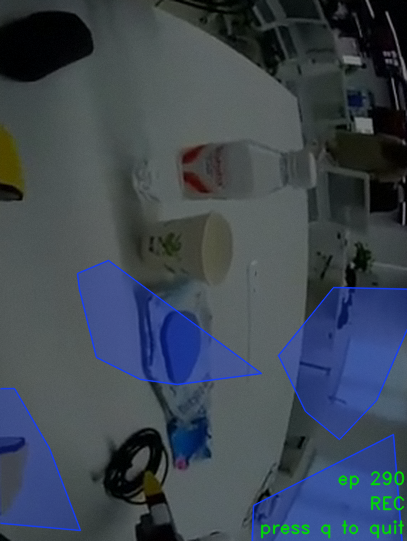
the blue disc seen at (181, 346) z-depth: 387 mm
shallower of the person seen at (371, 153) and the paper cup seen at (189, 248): the paper cup
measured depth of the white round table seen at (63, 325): 240 mm
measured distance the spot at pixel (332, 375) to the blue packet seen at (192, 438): 3631 mm
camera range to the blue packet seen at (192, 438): 454 mm
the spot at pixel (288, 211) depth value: 833 mm
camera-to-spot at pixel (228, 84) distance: 481 mm
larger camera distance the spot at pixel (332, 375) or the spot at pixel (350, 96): the spot at pixel (332, 375)
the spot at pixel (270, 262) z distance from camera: 715 mm
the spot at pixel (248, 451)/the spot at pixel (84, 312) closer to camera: the spot at pixel (84, 312)
